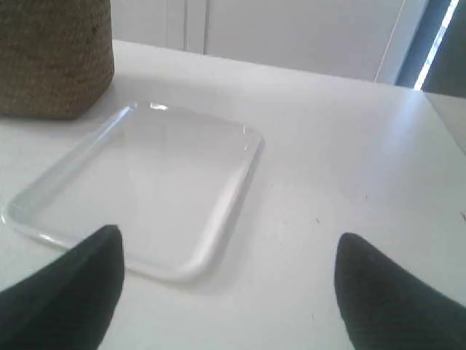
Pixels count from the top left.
Work out how far the gripper fingertips are from the straw basket at pixel (51, 59). about 384 mm
hmm, the white tray at pixel (146, 176)... left of my hand or right? left
What's the depth of the white tray at pixel (146, 176) in this frame? about 394 mm
